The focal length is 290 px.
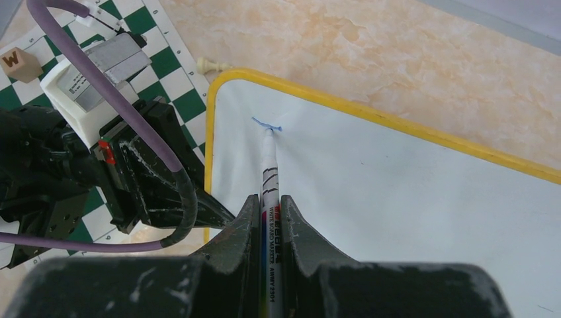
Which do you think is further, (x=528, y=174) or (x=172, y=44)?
(x=172, y=44)

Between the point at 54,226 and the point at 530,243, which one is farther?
the point at 54,226

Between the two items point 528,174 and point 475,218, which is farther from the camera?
point 475,218

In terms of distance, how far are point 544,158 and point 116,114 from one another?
492mm

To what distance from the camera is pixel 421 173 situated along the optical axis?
185 millimetres

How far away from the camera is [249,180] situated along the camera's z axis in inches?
8.66

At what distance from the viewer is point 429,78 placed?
0.386 meters

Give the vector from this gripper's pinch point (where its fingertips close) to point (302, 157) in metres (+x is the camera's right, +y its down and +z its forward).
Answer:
(0.019, -0.023, 0.049)

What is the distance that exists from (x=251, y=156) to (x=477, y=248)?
0.614 ft

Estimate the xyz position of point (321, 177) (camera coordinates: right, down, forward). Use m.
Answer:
(0.030, 0.012, 0.208)

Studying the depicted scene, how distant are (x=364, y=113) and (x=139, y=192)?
0.582 ft

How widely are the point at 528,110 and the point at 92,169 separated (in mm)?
503

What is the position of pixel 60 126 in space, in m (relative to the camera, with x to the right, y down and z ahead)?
(-0.171, -0.027, 0.220)

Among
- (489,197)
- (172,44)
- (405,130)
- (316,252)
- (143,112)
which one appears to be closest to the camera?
(316,252)

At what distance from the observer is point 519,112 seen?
1.233 ft

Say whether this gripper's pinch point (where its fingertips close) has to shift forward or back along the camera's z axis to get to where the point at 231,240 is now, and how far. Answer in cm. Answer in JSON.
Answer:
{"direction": "back", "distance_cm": 6.5}

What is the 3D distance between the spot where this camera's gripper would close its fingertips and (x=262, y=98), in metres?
0.066

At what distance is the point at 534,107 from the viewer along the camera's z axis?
376 millimetres

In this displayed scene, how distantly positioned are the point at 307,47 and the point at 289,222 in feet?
1.142

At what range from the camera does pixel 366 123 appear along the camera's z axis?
0.169 m

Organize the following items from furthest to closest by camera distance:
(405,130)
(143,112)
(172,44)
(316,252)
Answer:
(172,44), (143,112), (405,130), (316,252)

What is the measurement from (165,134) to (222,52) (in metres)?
0.215

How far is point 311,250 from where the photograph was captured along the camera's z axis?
77mm

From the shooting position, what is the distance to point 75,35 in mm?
410

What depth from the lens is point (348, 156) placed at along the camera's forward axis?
18.8 centimetres

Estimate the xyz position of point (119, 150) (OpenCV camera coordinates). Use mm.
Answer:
(-112, -7, 197)

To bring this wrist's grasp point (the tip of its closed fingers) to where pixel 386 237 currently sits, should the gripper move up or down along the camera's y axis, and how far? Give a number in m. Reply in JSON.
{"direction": "down", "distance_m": 0.043}
